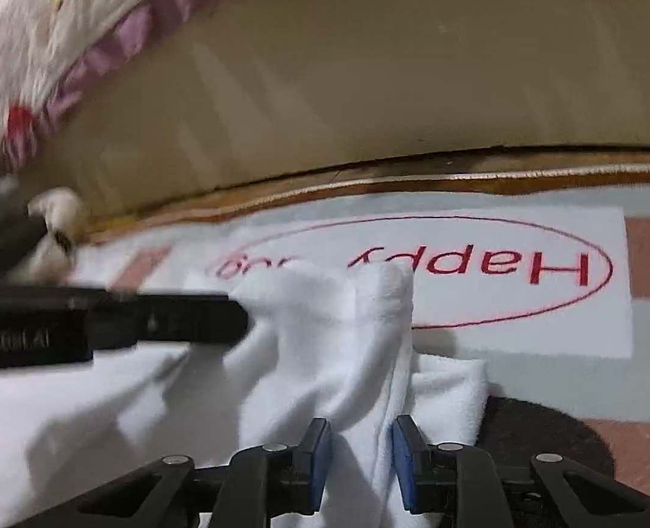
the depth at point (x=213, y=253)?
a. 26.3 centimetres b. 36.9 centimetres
b
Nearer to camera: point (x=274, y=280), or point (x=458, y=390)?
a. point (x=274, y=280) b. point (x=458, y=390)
b
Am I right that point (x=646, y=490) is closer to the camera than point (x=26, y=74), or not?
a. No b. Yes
b
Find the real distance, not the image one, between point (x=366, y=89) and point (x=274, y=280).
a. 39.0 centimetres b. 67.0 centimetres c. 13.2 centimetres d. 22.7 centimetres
d
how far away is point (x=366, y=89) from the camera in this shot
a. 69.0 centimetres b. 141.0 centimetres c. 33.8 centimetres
c
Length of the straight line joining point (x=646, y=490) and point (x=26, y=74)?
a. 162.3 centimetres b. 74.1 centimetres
b
